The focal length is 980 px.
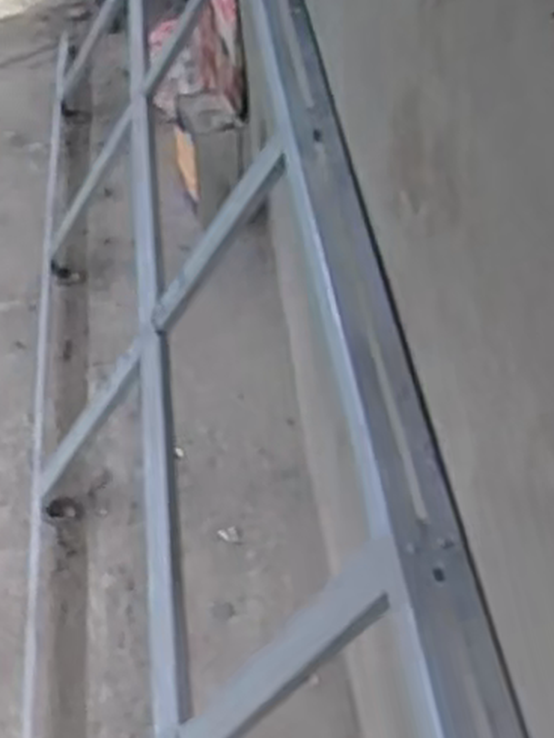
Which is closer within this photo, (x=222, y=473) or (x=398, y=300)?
(x=398, y=300)

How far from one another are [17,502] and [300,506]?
44.9cm

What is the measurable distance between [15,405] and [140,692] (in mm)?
584

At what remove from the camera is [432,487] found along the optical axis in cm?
77.2

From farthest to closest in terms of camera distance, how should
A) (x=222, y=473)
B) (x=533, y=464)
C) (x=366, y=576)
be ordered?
(x=222, y=473), (x=366, y=576), (x=533, y=464)

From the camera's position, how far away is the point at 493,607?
666 millimetres

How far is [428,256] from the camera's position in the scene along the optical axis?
779 mm

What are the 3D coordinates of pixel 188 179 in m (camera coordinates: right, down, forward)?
(-0.167, -0.360, 1.906)

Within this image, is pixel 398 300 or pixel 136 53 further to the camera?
pixel 136 53

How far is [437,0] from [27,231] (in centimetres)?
136.8

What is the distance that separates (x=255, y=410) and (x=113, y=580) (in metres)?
0.379

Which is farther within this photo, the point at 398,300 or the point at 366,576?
the point at 398,300

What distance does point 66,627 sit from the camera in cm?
144.2

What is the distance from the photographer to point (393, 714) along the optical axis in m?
1.280

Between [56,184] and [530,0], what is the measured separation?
152.4 centimetres

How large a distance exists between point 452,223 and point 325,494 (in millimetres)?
856

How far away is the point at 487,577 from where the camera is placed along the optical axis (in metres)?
0.677

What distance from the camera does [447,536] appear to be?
729mm

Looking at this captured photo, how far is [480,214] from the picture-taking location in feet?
2.110

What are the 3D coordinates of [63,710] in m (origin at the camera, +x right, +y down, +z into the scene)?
(-0.291, 0.468, 1.340)

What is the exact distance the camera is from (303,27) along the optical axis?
1.211 meters

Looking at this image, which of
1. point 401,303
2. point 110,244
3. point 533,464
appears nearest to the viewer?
point 533,464

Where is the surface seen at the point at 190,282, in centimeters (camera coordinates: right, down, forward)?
(-10.9, -10.9, 125.5)
